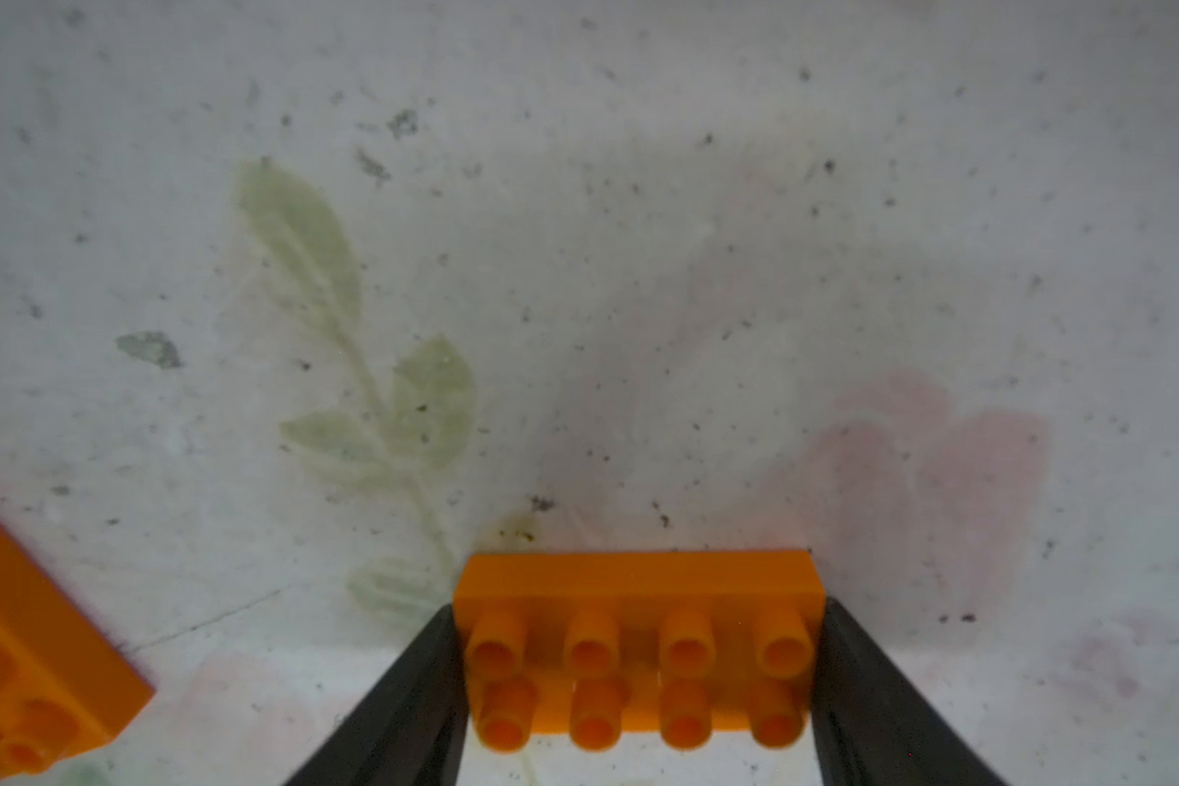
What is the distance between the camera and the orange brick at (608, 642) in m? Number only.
0.081
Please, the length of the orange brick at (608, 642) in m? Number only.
0.059
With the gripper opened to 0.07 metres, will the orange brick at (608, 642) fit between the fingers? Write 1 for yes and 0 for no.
1
